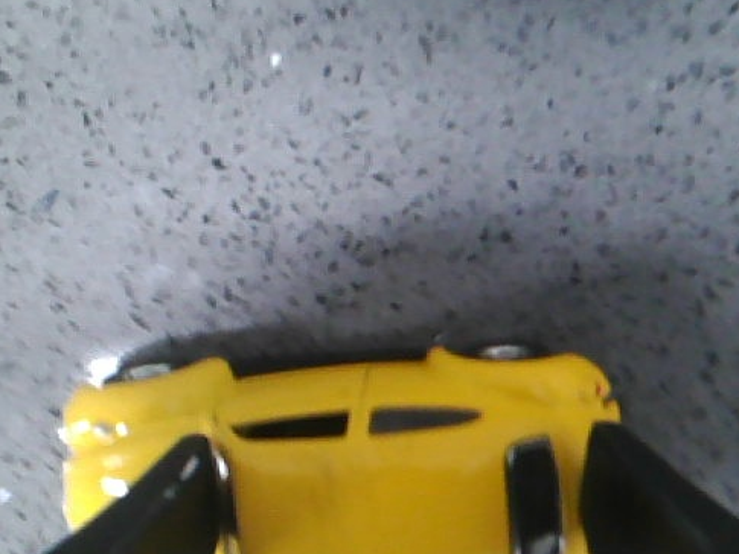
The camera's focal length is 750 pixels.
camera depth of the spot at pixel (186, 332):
154mm.
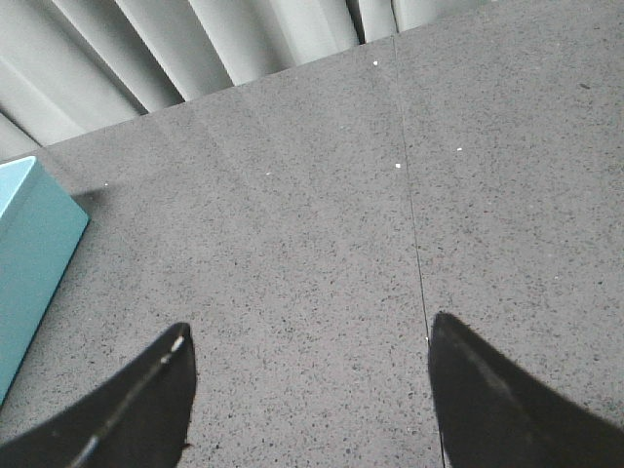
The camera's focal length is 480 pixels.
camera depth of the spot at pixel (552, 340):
322mm.
